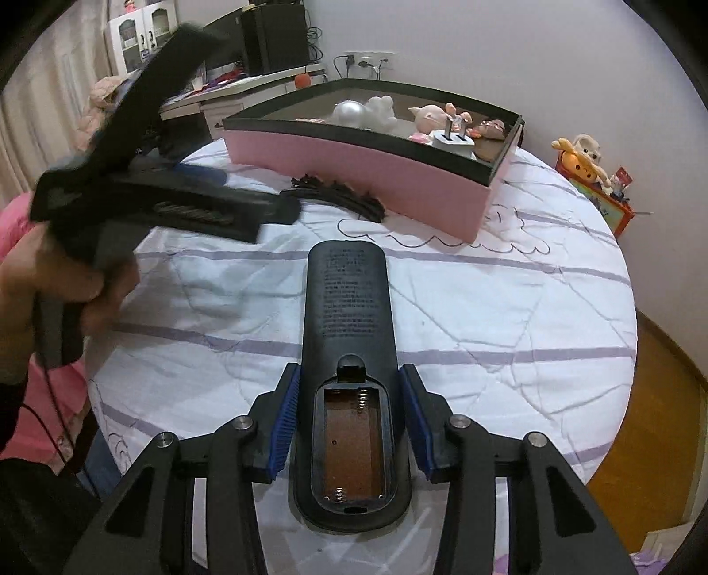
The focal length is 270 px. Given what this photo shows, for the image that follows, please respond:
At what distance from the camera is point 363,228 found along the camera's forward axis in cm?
18.4

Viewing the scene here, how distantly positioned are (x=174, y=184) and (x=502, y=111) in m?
0.368

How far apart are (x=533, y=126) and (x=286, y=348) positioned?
1202 millimetres

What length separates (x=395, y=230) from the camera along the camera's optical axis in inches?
7.15

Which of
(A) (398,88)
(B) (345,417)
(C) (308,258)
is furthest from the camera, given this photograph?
(A) (398,88)

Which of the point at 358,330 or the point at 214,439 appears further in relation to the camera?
the point at 358,330

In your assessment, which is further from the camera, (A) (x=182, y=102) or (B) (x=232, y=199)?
(A) (x=182, y=102)

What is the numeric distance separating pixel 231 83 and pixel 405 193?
1233mm

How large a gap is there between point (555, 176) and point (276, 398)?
37.2 cm

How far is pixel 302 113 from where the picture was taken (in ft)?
1.030

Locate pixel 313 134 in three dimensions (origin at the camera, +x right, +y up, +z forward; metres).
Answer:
(-0.028, 0.134, 0.187)

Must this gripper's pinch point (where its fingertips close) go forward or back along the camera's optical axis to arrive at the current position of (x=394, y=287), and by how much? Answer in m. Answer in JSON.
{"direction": "forward", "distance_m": 0.023}

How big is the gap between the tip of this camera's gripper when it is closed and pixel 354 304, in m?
0.036

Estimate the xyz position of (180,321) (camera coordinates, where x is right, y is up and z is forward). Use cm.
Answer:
(-10.3, -1.1, 14.5)

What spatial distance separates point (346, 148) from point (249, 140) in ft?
0.406

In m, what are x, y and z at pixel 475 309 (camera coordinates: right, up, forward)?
(0.071, -0.004, 0.141)

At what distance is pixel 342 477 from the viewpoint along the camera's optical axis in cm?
8.4

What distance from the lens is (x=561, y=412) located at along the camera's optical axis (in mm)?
101

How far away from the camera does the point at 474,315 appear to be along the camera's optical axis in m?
0.139

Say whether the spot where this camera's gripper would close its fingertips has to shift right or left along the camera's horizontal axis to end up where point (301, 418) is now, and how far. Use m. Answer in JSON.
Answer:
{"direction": "left", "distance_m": 0.021}

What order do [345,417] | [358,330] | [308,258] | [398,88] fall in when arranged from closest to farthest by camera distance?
[345,417] < [358,330] < [308,258] < [398,88]

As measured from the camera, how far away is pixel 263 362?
0.420 feet

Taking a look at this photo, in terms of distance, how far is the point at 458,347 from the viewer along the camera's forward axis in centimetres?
12.8

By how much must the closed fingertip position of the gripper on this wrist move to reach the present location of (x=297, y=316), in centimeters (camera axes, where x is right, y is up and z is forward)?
(-2.8, 2.9, 1.4)

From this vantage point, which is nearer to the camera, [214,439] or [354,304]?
[214,439]

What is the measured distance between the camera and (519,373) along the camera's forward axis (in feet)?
0.384

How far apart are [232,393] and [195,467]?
0.188 feet
